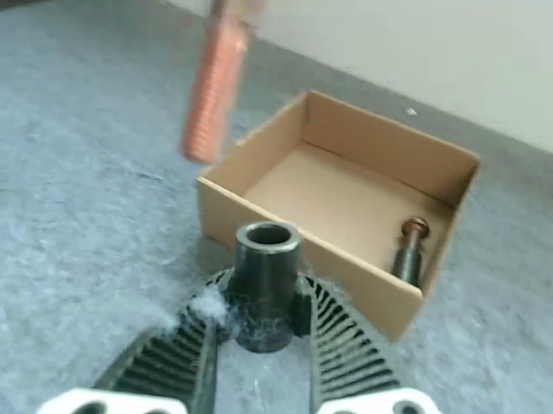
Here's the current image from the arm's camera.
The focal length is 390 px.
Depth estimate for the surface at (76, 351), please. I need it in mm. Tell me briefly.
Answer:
Looks like 217 millimetres.
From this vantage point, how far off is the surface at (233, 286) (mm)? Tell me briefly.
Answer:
I'd estimate 109 millimetres.
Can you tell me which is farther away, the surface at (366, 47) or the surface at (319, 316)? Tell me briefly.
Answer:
The surface at (366, 47) is the farther one.
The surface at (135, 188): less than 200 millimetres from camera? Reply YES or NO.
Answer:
NO
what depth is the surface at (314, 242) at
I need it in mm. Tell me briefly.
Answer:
It's 223 millimetres away.
